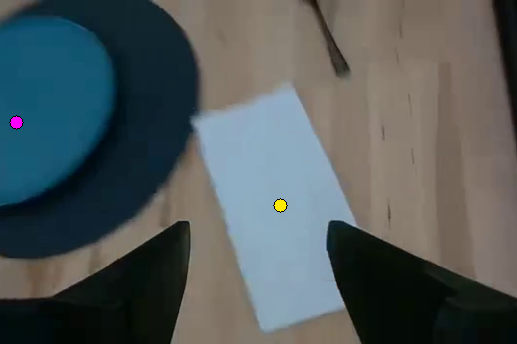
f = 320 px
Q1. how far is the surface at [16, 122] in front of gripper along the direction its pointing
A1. 30.5 cm

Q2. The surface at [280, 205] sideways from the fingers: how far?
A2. 4.3 cm right

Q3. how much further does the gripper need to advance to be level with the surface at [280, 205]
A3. 20.4 cm

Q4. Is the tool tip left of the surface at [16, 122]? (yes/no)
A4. No

